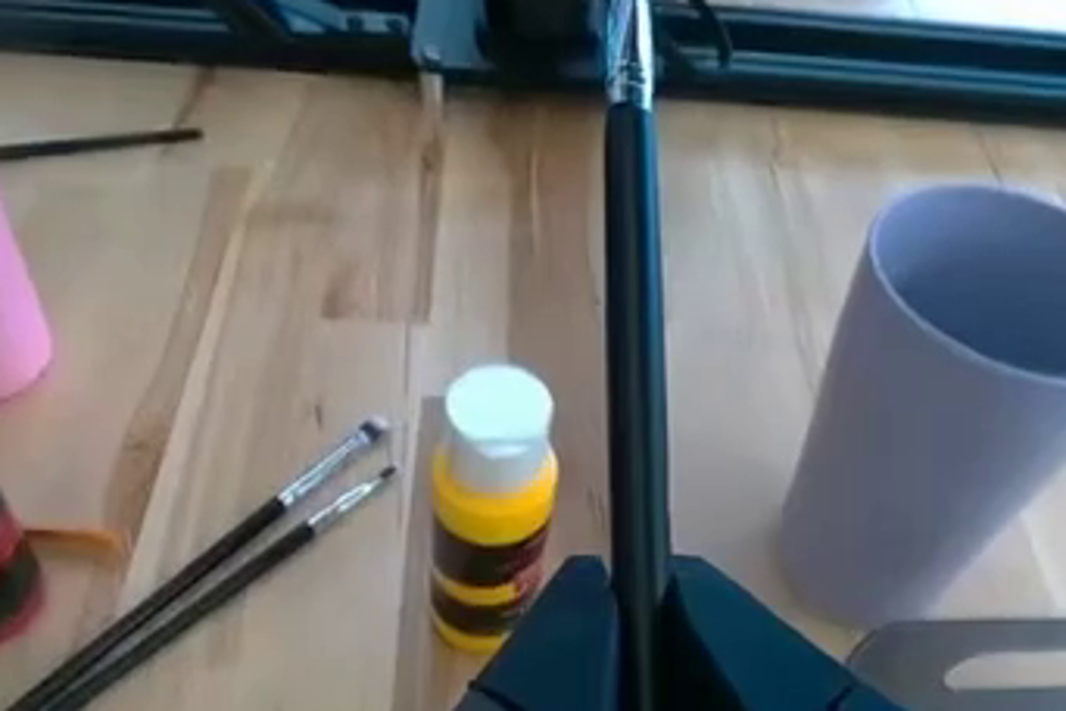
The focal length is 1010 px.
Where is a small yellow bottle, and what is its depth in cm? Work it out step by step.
Pixel: (497, 475)
Edge pixels: (434, 509), (553, 509)
Size in pixels = 553 - 434 = 119 px
Real size ≈ 3.1 cm
Distance = focal length · real size / size in pixels = 1010 · 3.1 / 119 = 26.3 cm
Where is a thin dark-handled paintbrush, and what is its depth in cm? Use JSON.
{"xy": [294, 541], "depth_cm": 33.2}
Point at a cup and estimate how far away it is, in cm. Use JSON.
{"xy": [1002, 319], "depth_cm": 29.8}
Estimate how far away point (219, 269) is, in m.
0.42
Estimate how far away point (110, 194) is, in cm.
44.4
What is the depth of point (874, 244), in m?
0.26
